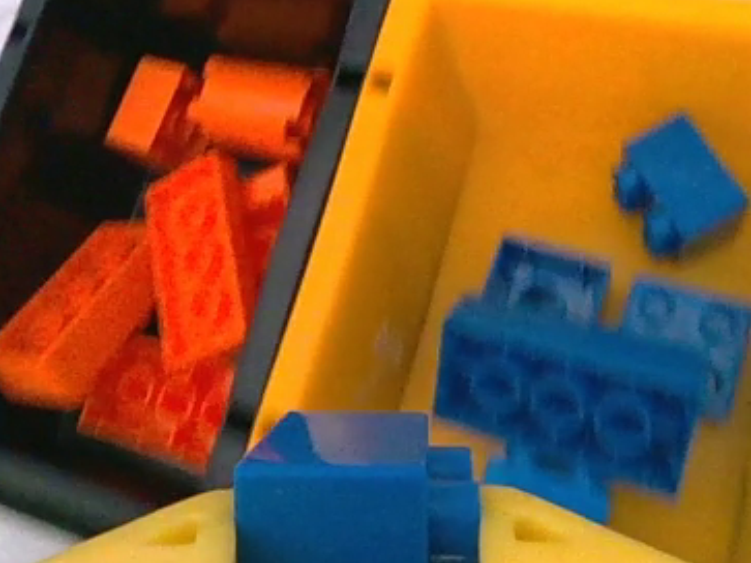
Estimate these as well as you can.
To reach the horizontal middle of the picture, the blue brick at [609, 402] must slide left.
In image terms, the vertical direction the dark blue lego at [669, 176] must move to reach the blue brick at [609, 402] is down.
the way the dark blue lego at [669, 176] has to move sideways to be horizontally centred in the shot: left.
